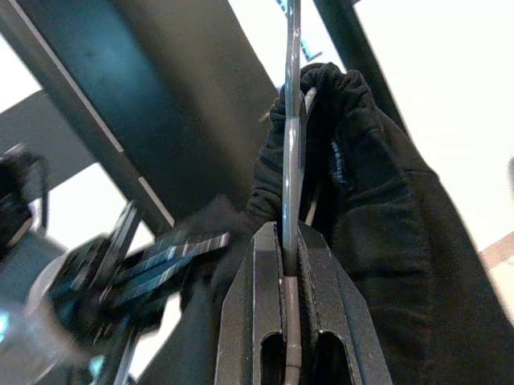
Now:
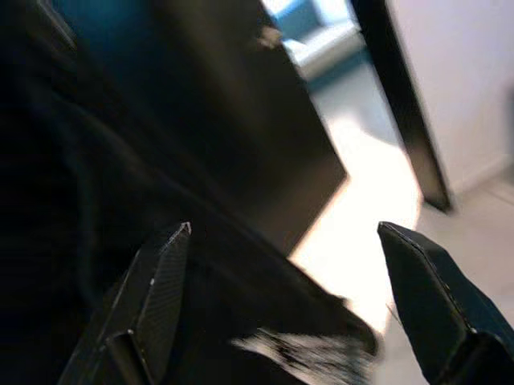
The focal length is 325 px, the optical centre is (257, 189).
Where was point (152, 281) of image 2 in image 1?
on the gripper
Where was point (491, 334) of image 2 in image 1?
on the gripper
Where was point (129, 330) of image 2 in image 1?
on the gripper
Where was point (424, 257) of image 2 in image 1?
on the gripper
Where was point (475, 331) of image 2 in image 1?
on the gripper
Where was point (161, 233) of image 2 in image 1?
on the gripper
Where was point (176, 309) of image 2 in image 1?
on the gripper
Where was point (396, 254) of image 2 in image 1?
on the gripper
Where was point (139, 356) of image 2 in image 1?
on the gripper
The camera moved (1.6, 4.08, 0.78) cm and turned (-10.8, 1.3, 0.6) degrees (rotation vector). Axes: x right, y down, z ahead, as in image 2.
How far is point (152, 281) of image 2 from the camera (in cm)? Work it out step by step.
Same point in image 1: it moves with the camera, so can't triangulate
Estimated depth ≈ 7.8 cm
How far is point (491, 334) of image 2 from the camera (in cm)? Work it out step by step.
Same point in image 1: it moves with the camera, so can't triangulate
Estimated depth ≈ 6.3 cm
